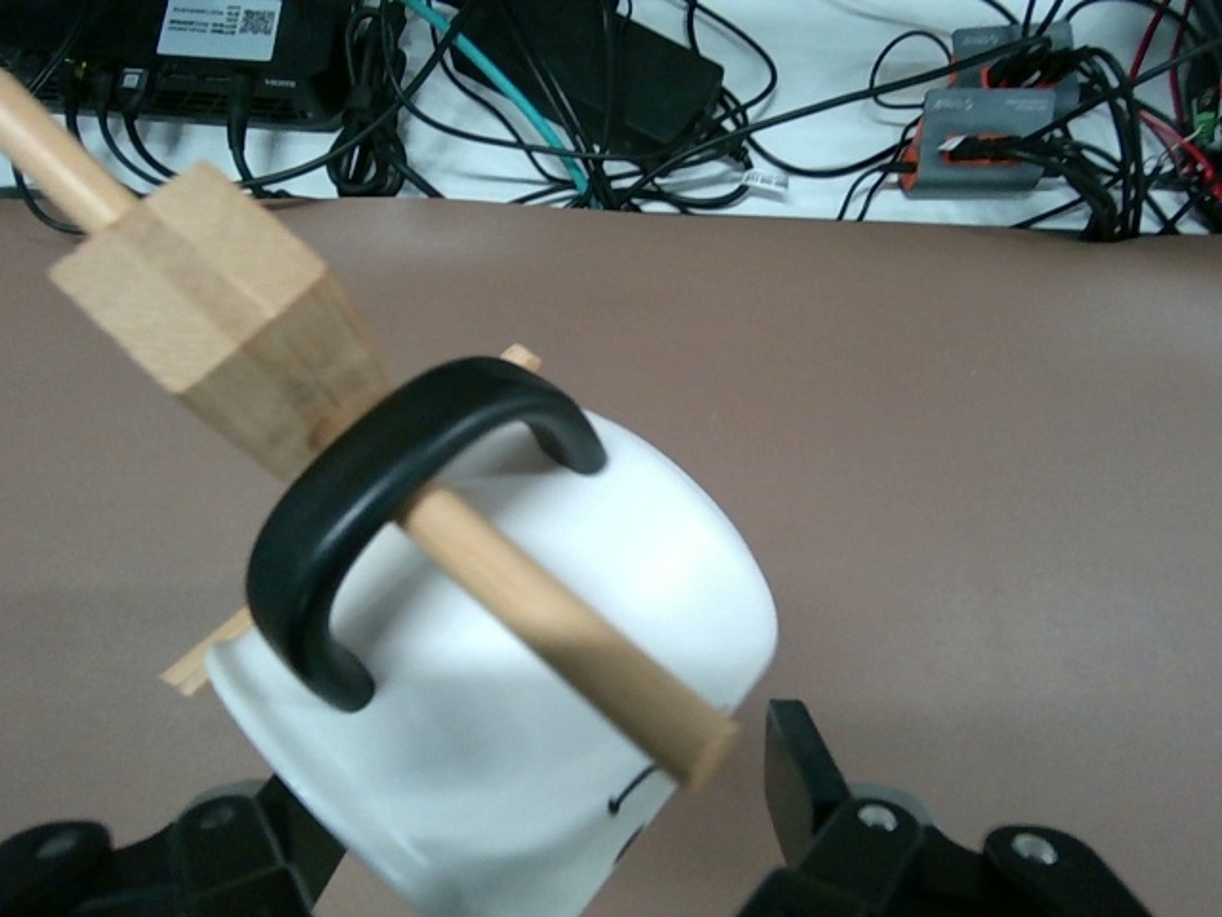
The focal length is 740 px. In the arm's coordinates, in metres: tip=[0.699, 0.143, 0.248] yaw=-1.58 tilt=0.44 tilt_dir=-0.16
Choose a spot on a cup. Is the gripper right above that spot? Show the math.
Cup: pixel (459, 698)
Where the gripper would land: (570, 746)
Offset right in the image ≈ -0.018 m
Offset up in the image ≈ 0.009 m
Image right, in the arm's axes = (cos(yaw), sin(yaw)) = (cos(-1.58), sin(-1.58)) = (-0.009, -1.000)
Image up, in the arm's axes = (-sin(yaw), cos(yaw)) = (1.000, -0.009)
Move = offset right × image right + offset up × image up = -0.018 × (-0.009, -1.000) + 0.009 × (1.000, -0.009) = (0.009, 0.018) m
New position = tip + move = (0.699, 0.143) + (0.009, 0.018) = (0.708, 0.161) m
Distance to move = √(0.009² + 0.018²) = 0.02012 m
Lined up (within 0.02 m)? 0.02012 ≥ 0.02, so no
